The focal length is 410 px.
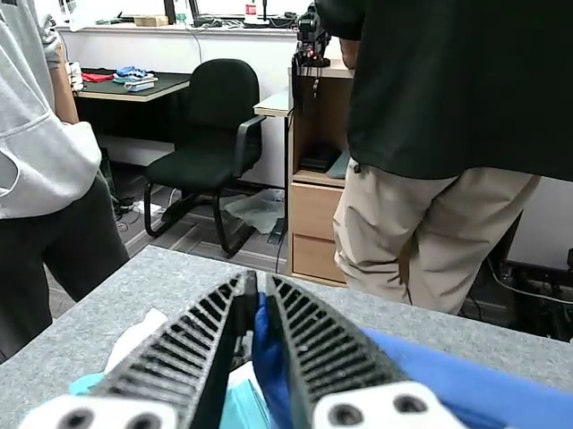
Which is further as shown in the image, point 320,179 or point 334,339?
point 320,179

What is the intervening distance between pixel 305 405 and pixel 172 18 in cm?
237.1

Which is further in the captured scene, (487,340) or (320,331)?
(487,340)

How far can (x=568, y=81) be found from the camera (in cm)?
56.7

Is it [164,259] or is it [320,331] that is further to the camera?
[164,259]

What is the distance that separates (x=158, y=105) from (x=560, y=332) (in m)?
2.037

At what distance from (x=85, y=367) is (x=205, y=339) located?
54.8 centimetres

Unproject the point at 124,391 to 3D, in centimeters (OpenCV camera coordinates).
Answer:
(-3.0, 3.6, 8.0)

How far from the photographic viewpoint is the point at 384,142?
709mm

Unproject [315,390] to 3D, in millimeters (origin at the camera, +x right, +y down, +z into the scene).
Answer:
(8, 36, 81)

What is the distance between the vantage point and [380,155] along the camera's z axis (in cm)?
72.3

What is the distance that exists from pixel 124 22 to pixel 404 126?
6.967 ft

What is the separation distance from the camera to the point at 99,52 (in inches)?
90.76

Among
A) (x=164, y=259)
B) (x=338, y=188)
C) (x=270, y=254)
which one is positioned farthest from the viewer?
(x=270, y=254)

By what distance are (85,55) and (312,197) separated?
5.808 ft

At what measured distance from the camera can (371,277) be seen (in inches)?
37.79

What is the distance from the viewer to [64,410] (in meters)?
0.071

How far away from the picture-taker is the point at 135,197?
7.561 ft

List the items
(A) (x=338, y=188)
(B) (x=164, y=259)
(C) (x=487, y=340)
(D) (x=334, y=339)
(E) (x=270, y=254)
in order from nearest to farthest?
(D) (x=334, y=339) < (C) (x=487, y=340) < (B) (x=164, y=259) < (A) (x=338, y=188) < (E) (x=270, y=254)

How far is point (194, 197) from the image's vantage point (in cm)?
221.7

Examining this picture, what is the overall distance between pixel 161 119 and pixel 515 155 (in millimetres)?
1963

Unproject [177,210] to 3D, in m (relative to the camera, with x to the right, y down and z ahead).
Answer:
(-0.508, 0.007, 2.102)

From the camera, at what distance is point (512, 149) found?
2.137 ft
